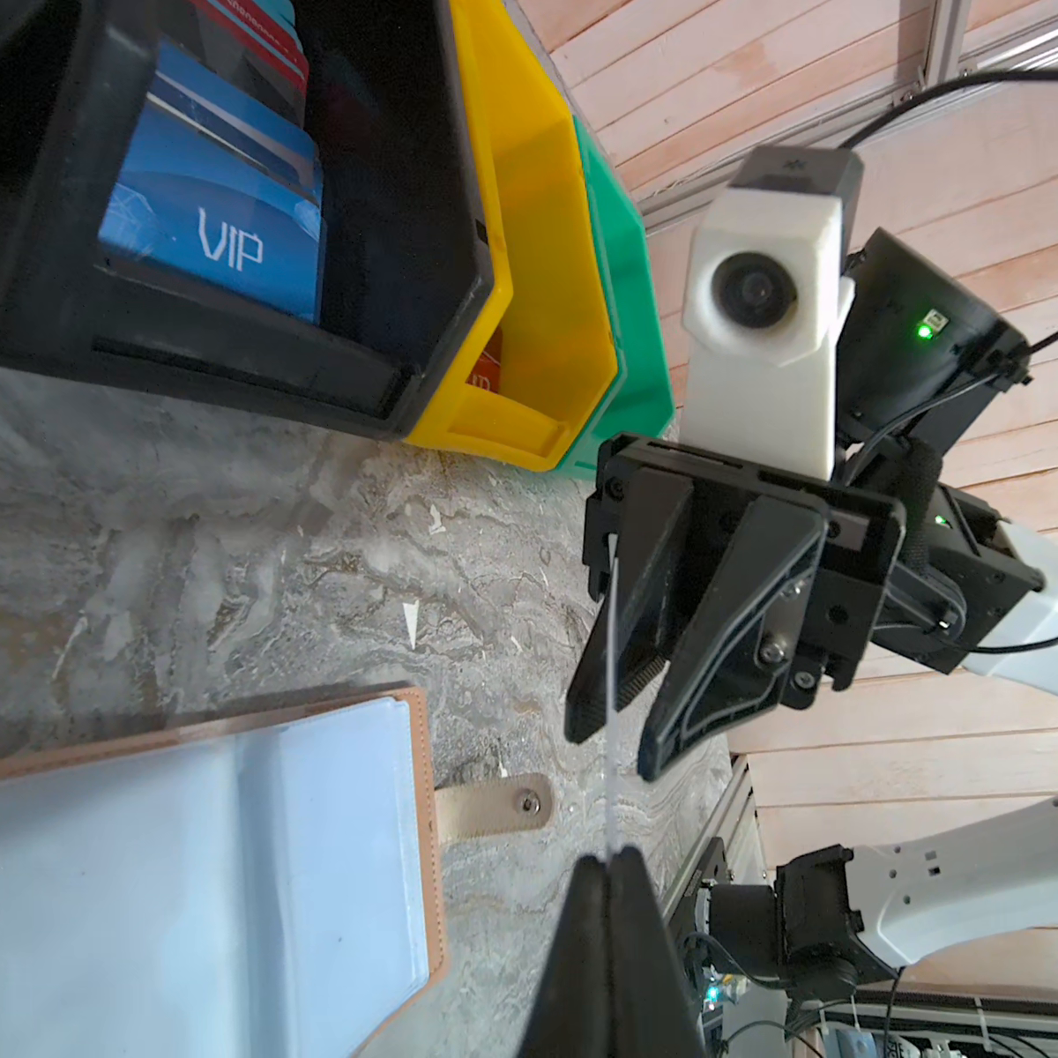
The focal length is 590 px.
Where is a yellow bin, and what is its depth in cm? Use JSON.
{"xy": [521, 424], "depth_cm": 29.2}
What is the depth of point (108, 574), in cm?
15.6
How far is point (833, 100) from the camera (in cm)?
74.1
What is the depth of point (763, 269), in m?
0.143
